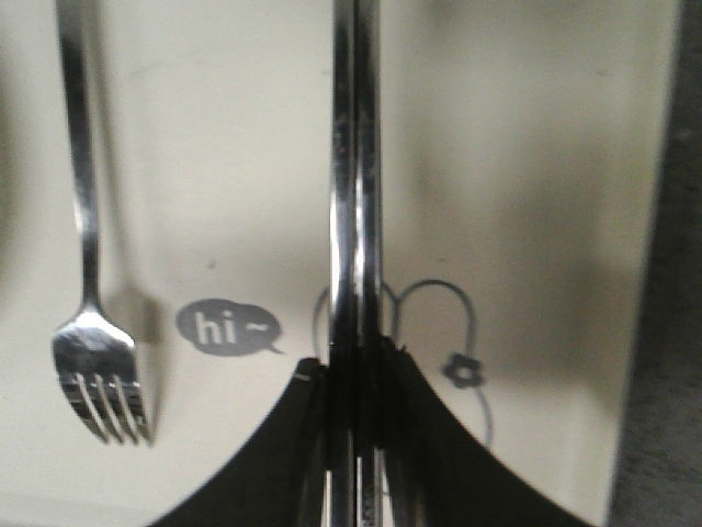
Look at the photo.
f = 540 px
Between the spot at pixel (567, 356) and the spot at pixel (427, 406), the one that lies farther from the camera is the spot at pixel (567, 356).
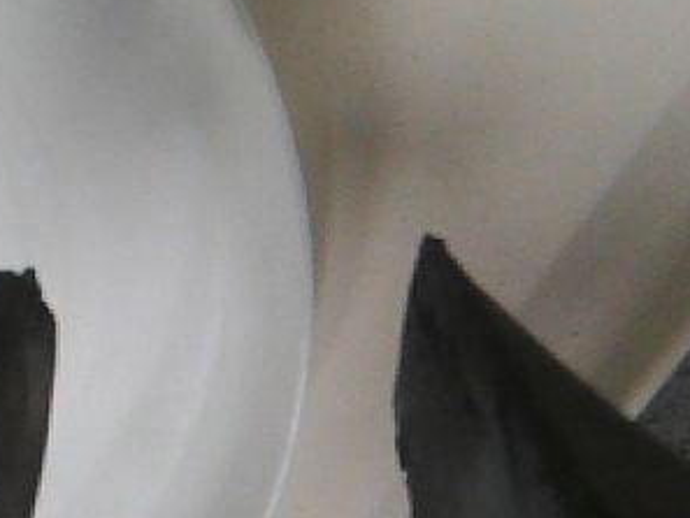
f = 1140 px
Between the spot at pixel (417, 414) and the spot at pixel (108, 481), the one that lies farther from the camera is the spot at pixel (108, 481).
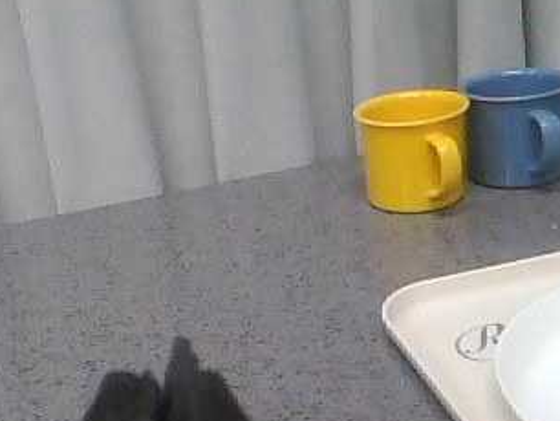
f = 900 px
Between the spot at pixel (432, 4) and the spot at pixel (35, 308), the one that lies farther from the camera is the spot at pixel (432, 4).
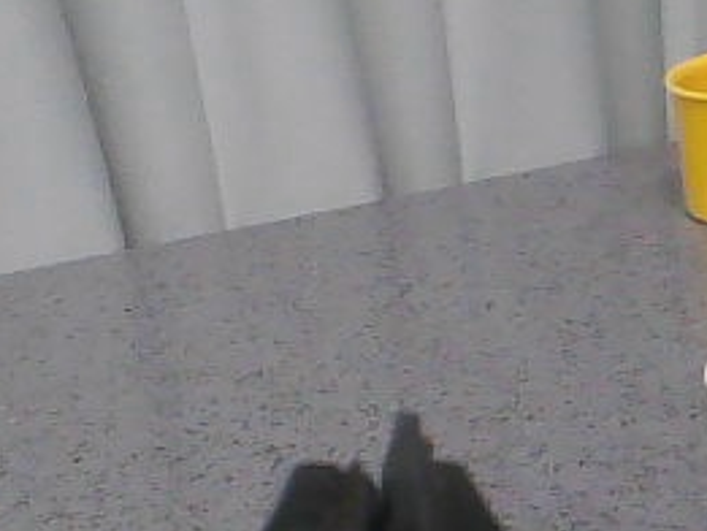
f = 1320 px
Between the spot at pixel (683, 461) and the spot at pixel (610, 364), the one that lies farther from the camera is the spot at pixel (610, 364).
